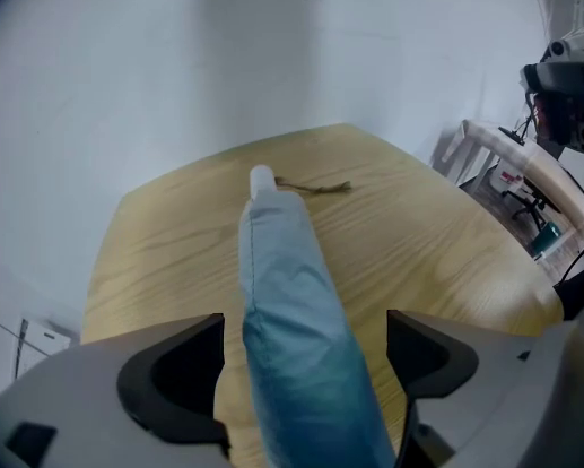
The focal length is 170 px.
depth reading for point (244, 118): 12.9 inches
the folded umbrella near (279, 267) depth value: 4.7 inches
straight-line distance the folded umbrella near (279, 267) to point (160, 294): 5.7 inches
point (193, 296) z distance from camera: 6.1 inches
